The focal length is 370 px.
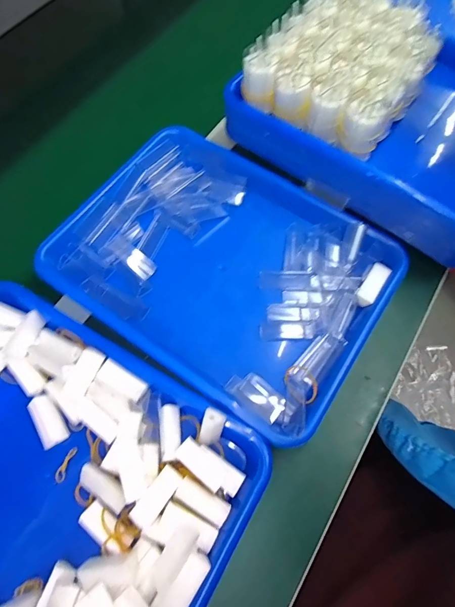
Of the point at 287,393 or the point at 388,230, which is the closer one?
the point at 287,393

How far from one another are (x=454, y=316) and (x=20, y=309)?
3.895 ft

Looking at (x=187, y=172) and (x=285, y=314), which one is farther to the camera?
(x=187, y=172)

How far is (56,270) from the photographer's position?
0.388 meters

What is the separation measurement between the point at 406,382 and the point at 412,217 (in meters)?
0.653

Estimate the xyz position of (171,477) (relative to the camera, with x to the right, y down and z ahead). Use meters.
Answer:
(-0.046, 0.143, 0.303)

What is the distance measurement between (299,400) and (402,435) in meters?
0.107

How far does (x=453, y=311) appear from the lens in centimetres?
114.3

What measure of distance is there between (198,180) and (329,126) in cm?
15.5

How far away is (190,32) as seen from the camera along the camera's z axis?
4.200 feet

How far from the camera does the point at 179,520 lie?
295mm

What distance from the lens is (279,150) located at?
0.417 metres

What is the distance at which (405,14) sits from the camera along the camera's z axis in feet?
1.338

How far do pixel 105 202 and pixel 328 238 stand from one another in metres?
0.259

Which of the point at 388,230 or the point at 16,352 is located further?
the point at 388,230

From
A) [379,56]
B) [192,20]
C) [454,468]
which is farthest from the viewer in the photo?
[192,20]

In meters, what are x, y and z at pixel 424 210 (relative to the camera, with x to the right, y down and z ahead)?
(0.192, -0.091, 0.359)

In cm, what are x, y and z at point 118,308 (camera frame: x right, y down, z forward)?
(-10.9, 0.5, 36.8)

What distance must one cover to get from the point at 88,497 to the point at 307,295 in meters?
0.280

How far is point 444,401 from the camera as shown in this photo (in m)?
0.897

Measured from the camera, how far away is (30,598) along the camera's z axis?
0.271 m

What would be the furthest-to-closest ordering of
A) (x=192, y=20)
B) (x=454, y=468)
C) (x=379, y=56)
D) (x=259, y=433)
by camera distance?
(x=192, y=20) > (x=379, y=56) > (x=259, y=433) > (x=454, y=468)

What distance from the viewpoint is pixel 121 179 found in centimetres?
43.7
